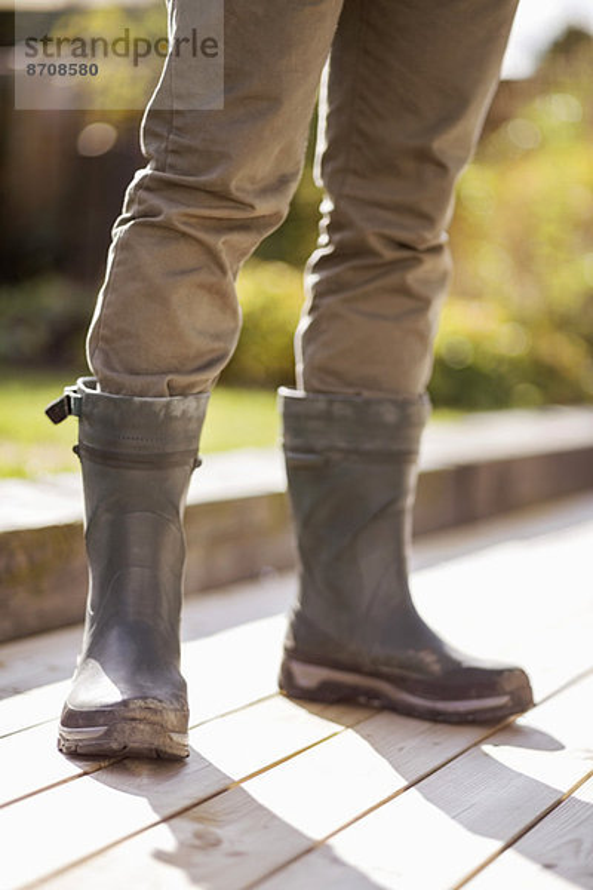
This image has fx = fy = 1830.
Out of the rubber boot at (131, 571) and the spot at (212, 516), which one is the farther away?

The spot at (212, 516)

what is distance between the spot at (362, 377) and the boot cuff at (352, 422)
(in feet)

Approx. 0.2 feet

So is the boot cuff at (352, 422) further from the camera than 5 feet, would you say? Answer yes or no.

Yes

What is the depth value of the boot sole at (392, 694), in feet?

Approx. 6.7 feet

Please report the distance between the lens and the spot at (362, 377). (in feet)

Approx. 6.8 feet

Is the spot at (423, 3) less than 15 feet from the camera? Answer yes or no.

Yes

